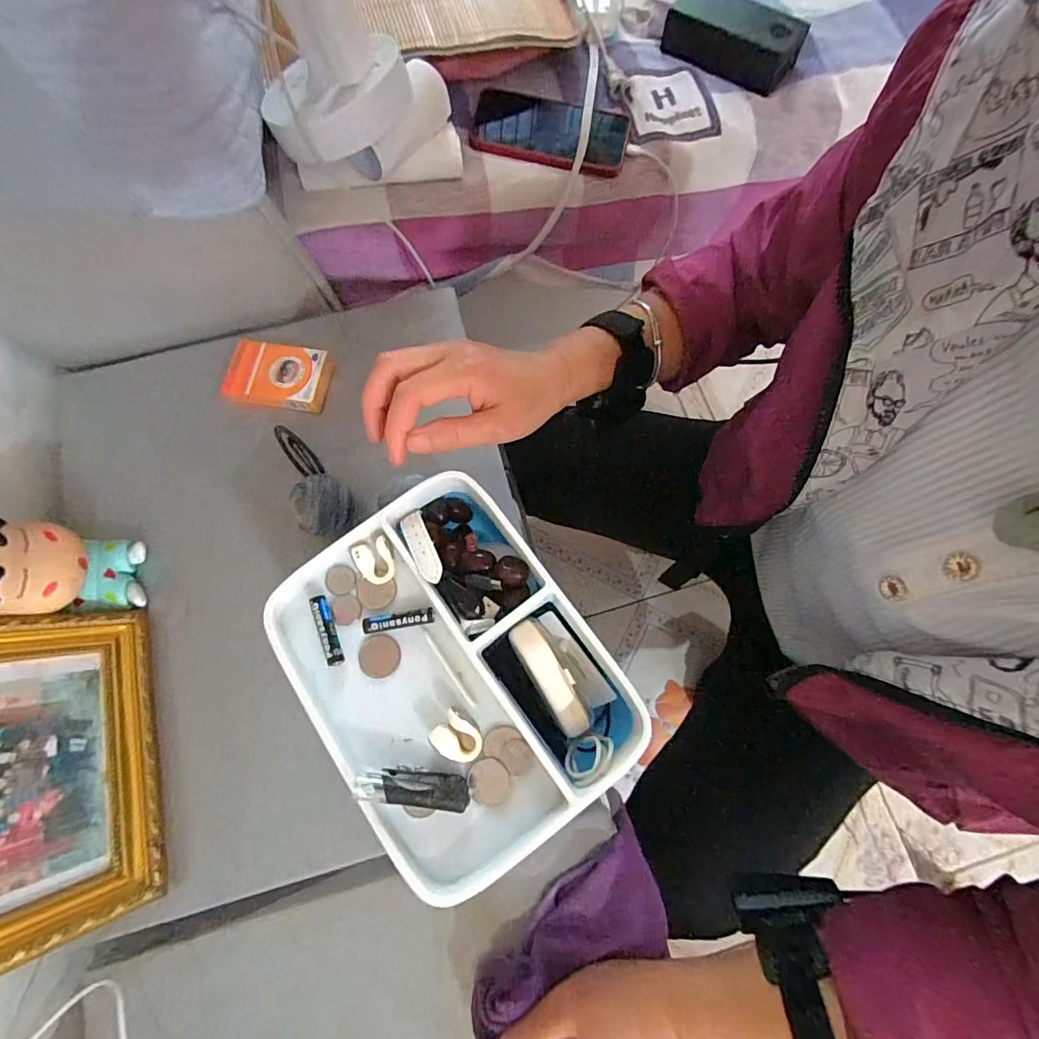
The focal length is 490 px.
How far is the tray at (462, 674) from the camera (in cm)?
29.4
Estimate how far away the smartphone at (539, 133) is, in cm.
52.1
